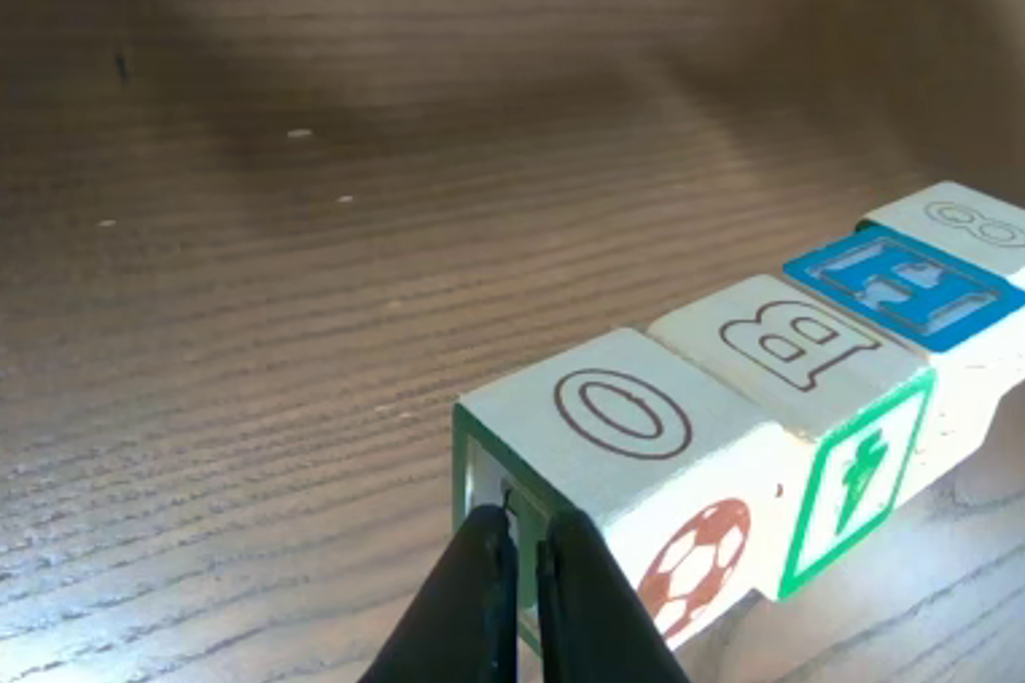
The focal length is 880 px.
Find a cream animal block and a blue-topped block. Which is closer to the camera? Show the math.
Cream animal block: at (612, 434), depth: about 10.1 cm
Blue-topped block: at (897, 280), depth: about 13.8 cm
Depths: 10.1 < 13.8
Closer: cream animal block
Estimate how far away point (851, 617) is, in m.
0.297
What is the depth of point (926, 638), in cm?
32.1
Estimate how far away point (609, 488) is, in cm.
9.4
